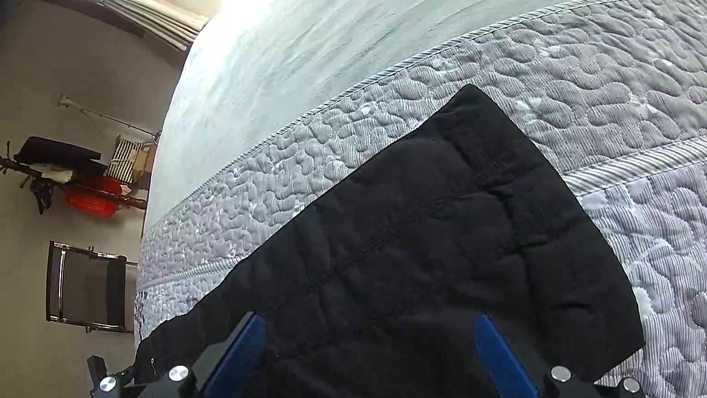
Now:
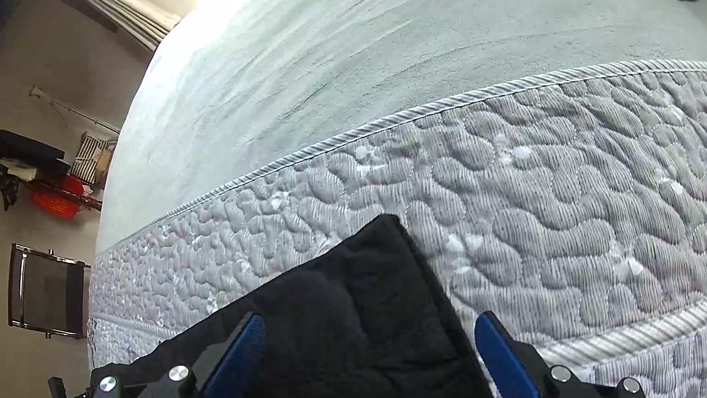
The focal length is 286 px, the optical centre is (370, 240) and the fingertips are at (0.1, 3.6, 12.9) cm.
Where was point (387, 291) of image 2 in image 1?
[483, 128]
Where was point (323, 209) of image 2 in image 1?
[412, 103]
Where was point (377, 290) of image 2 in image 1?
[474, 129]
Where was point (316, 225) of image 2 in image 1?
[407, 115]
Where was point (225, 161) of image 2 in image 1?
[299, 102]
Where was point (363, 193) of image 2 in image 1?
[444, 87]
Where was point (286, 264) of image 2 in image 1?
[381, 148]
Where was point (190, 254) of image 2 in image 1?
[269, 179]
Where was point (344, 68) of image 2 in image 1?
[406, 17]
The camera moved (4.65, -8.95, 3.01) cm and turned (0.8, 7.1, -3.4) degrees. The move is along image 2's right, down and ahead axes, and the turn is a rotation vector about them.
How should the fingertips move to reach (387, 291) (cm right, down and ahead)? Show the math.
Same point in image 1: (483, 128)
Lens distortion: large, but it has little effect on this depth
Corrected for the turn = (483, 128) rotated by (-0.8, -7.1, 3.4) degrees = (449, 143)
Shift in y = 143 − 291 = -148 px
Pixels from centre = 143 − 240 = -97 px
Depth = (focal length × move down − pixels from centre × move ahead) / shift = (286 × (-8.95) − (-97) × 3.01) / (-148) = (-2559.7 − (-291.97)) / (-148) = -2267.73 / (-148) = 15.3 cm
Right of the camera = (x − centre x) × depth / focal length = (387 − 370) × 15.3 / 286 = 0.9 cm
Down from the camera = (y − centre y) × depth / focal length = (291 − 240) × 15.3 / 286 = 2.7 cm
From the fingertips = (right, down, depth) − fingertips = (0.9, 2.7, 15.3) − (0.1, 3.6, 12.9) = (0.8, -0.9, 2.4) cm
Would closing now pinch that exact spot? no
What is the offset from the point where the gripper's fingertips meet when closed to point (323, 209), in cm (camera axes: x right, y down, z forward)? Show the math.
Same point in image 1: (412, 103)
Lens distortion: too large to triangulate
Depth by eye ≈ 19.4 cm
Right of the camera = (x − centre x) × depth / focal length = (323 − 370) × 19.4 / 286 = -3.2 cm
Down from the camera = (y − centre y) × depth / focal length = (209 − 240) × 19.4 / 286 = -2.1 cm
From the fingertips = (right, down, depth) − fingertips = (-3.2, -2.1, 19.4) − (0.1, 3.6, 12.9) = (-3.3, -5.7, 6.5) cm
Would closing now pinch that exact spot? no
